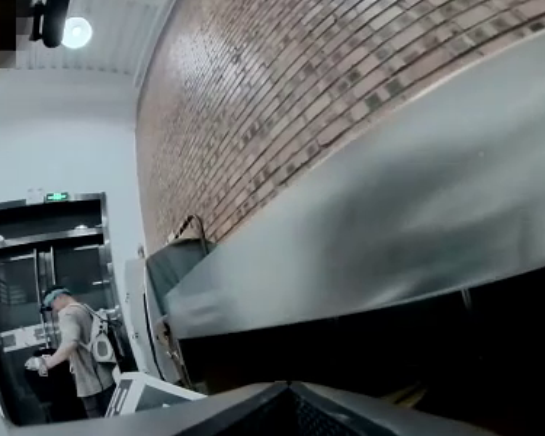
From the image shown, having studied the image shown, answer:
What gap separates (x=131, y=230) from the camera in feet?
10.027

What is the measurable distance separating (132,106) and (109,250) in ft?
9.131

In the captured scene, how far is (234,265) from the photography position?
0.568 ft

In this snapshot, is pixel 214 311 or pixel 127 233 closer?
pixel 214 311

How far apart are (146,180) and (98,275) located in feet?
4.762

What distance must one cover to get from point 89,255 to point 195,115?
2552 mm

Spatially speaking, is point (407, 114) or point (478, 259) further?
point (407, 114)

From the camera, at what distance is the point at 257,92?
1.017 m

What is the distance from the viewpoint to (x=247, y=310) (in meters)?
0.159

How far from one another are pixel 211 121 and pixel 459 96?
58.85 inches

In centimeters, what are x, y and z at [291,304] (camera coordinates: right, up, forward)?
(1.1, -5.1, 12.3)

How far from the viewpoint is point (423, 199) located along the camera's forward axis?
0.073 meters

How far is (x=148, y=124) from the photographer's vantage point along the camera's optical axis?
2877 mm

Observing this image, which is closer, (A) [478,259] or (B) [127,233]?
(A) [478,259]

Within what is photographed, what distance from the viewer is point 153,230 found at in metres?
2.635

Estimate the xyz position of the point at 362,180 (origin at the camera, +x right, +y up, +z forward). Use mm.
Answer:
(39, 17, 94)

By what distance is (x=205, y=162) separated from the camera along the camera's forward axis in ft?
4.666
